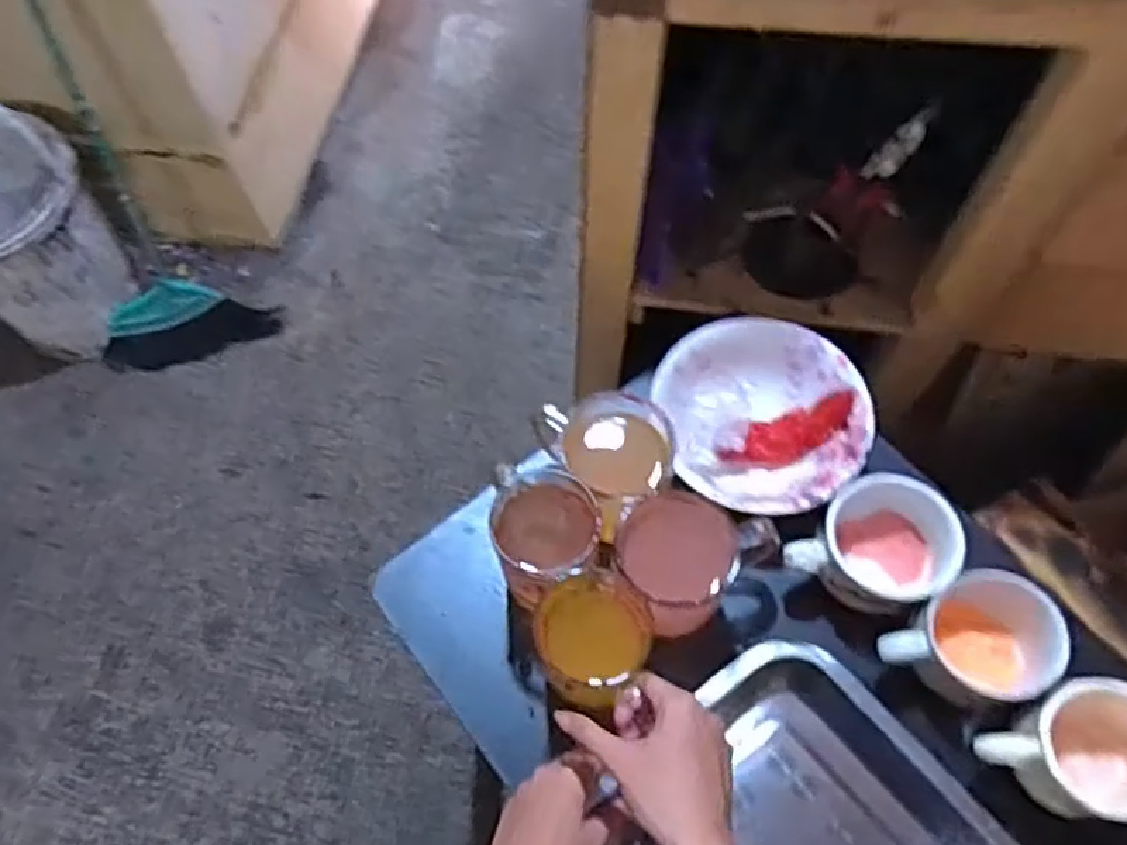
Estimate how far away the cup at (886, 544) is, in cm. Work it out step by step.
Endpoints: (938, 492), (834, 598)
True size: about 10.6 cm
Size in pixels = sqrt((938 - 834)^2 + (598 - 492)^2) = 148 px
Focal length: about 860 px
Depth = focal length * true size / size in pixels = 860 * 10.6 / 148 = 61.6 cm
